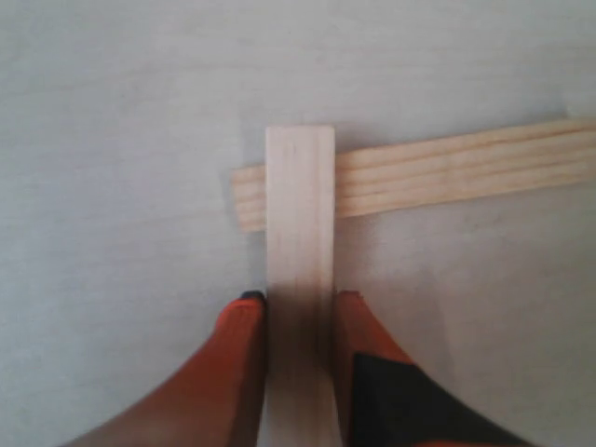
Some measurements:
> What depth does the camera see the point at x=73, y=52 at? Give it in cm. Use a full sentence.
The camera is separated from the point at x=73, y=52 by 13.2 centimeters.
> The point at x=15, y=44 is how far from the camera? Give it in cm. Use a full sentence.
The camera's distance to the point at x=15, y=44 comes out to 13.0 centimeters.
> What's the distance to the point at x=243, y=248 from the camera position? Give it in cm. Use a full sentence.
From where the picture was taken, the point at x=243, y=248 is about 13.6 centimeters away.
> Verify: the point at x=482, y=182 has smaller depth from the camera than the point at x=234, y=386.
No
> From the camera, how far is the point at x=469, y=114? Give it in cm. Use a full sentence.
The camera is separated from the point at x=469, y=114 by 14.7 centimeters.
